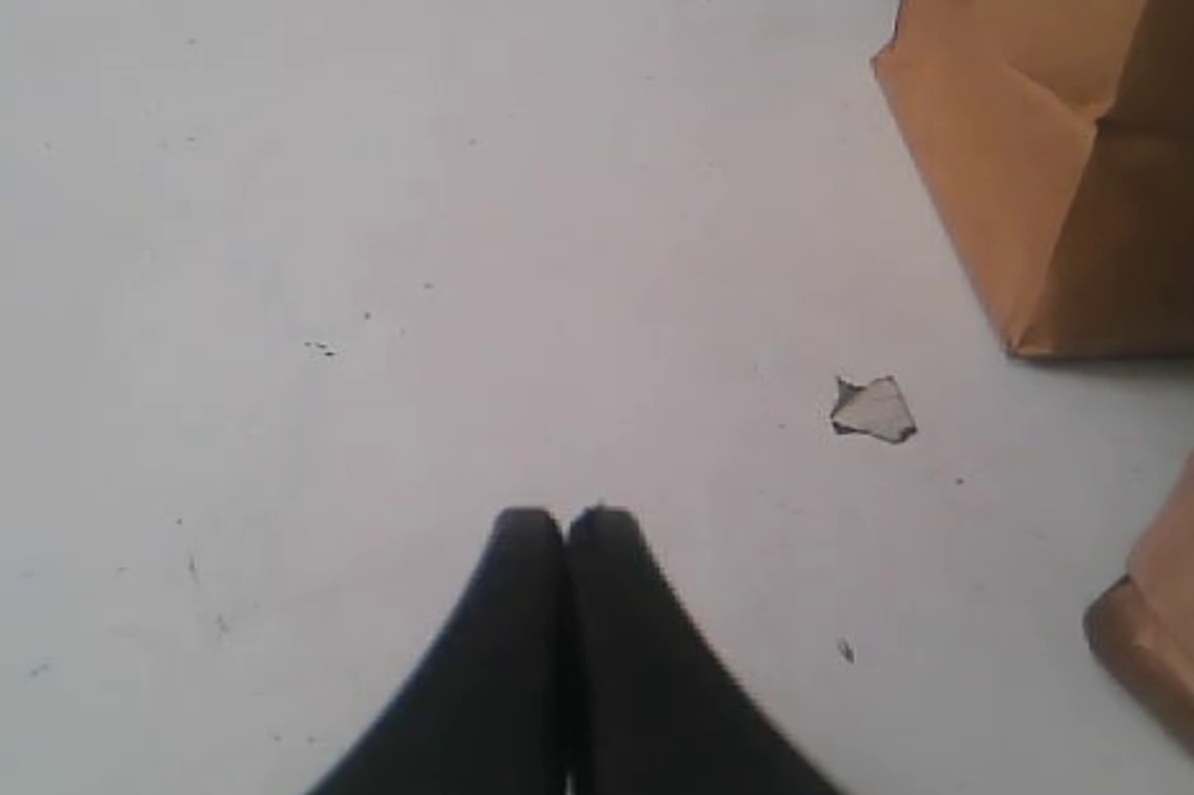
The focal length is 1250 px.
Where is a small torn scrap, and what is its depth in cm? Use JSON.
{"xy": [873, 405], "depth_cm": 31.3}
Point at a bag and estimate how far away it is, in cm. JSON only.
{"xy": [1126, 16], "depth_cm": 25.0}
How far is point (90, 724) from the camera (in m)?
0.246
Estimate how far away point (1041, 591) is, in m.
0.275
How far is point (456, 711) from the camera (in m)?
0.081
